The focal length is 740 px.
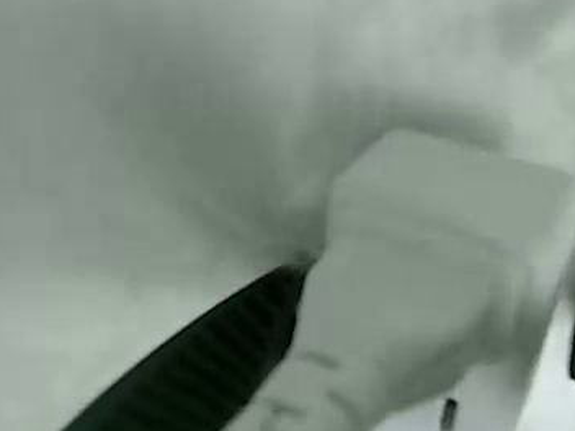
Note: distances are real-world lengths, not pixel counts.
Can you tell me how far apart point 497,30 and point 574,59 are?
0.042 ft

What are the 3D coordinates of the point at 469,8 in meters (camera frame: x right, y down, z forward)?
(0.027, -0.031, 0.108)

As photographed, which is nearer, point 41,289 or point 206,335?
point 206,335

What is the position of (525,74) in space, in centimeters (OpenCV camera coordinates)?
(3.7, -2.2, 11.1)

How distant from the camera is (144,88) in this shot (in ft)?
0.40

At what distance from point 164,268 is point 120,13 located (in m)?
0.05

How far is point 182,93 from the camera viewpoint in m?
0.12

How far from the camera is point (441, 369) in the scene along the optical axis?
0.10 metres

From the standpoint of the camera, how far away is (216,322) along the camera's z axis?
0.370 feet

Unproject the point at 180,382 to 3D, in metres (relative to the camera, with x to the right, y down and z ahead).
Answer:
(-0.014, 0.022, 0.102)

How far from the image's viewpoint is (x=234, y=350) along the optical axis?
110 mm

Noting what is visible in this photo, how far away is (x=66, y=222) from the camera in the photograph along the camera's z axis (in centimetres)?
13.6

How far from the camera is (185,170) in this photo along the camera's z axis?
0.421ft

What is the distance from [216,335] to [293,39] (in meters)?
0.05

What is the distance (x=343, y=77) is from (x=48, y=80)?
48 millimetres

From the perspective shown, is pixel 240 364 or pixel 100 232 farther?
pixel 100 232

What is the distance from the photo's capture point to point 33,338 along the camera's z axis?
15.1 centimetres

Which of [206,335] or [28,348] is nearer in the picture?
[206,335]

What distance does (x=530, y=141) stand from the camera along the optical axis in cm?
11.7
